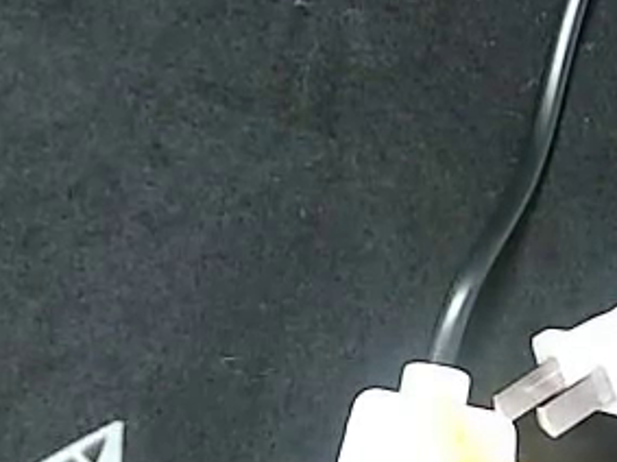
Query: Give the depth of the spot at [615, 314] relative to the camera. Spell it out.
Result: Nineteen centimetres
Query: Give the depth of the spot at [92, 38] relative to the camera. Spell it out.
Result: Twenty-one centimetres
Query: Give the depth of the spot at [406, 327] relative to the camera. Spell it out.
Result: Nineteen centimetres
